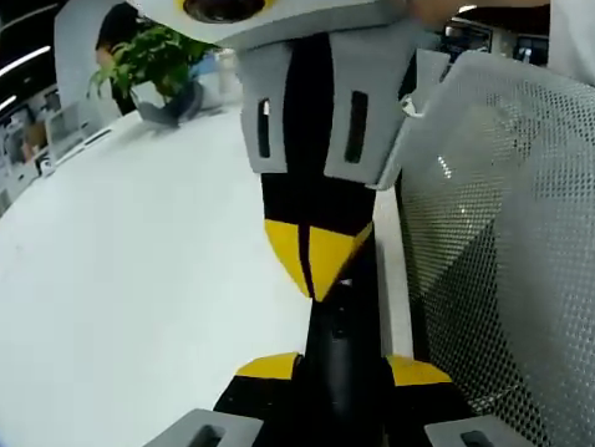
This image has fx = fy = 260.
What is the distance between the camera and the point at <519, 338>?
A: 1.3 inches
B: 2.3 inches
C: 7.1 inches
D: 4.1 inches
D
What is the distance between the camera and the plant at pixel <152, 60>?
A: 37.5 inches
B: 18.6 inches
B
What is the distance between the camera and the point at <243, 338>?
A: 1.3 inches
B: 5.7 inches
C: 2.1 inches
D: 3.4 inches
B
